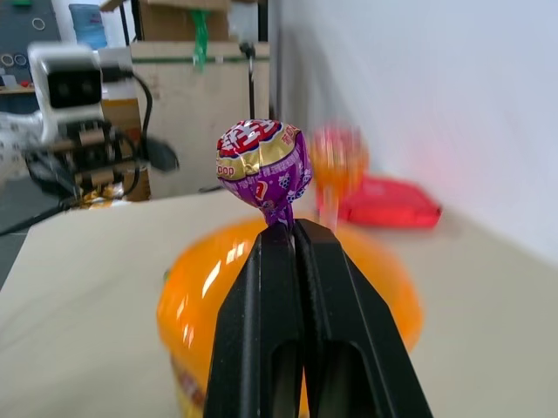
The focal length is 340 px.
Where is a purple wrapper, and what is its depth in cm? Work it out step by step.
Location: (264, 163)
Edges: (217, 149), (306, 186)
Span in pixels = √((306 - 217)² + (186 - 149)²) = 96 px
Real span ≈ 2.9 cm
Distance = focal length · real span / span in pixels = 340 · 2.9 / 96 = 10.3 cm
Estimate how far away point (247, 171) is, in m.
0.098
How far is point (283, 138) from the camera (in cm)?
10.1
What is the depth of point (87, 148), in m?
0.276
